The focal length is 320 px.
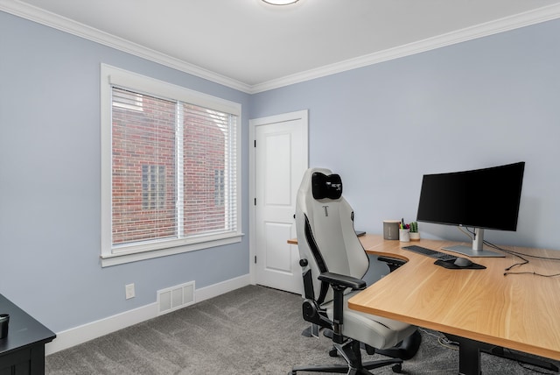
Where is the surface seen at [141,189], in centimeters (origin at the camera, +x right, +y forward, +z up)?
(-130, 302, -2)

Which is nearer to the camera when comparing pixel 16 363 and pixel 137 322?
pixel 16 363

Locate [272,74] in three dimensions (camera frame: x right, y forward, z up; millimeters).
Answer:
(-86, 3719, 1297)

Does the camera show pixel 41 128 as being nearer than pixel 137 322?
Yes

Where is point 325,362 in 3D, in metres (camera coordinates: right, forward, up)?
(0.32, 2.26, -1.22)

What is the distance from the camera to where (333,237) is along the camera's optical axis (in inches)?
79.6

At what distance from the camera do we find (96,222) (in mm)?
2693

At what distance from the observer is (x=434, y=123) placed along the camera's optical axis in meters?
2.88

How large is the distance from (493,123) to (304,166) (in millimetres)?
1832

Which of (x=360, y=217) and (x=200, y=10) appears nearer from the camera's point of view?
(x=200, y=10)

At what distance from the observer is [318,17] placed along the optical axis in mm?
2439

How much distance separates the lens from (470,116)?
107 inches

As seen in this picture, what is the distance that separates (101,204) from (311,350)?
207 centimetres

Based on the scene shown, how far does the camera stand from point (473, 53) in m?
2.69

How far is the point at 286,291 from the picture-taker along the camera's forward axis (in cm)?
384

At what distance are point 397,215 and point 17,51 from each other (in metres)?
3.33

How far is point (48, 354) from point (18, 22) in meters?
2.40

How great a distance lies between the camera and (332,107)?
3486 mm

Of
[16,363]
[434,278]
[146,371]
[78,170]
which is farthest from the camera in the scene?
[78,170]

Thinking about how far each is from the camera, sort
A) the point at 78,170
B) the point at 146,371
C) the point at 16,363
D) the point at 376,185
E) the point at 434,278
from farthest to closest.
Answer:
the point at 376,185 → the point at 78,170 → the point at 146,371 → the point at 434,278 → the point at 16,363

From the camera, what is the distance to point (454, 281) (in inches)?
61.2

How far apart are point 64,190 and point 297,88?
2.54 metres

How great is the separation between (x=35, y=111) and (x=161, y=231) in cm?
144
